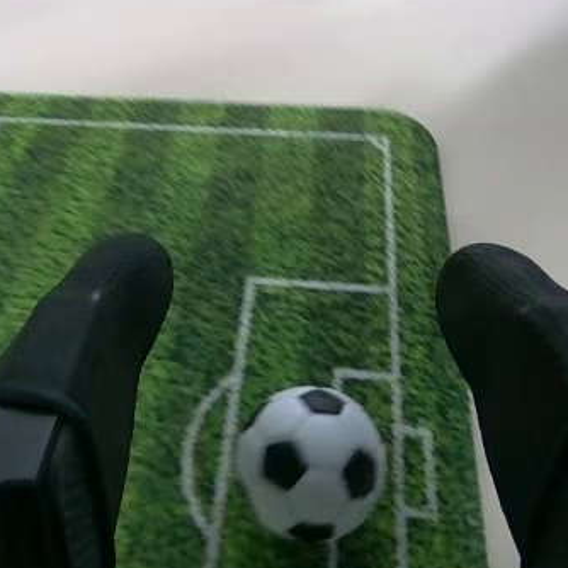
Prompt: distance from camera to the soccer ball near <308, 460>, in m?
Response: 0.108 metres.

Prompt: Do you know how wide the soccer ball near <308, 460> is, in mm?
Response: 24 millimetres.

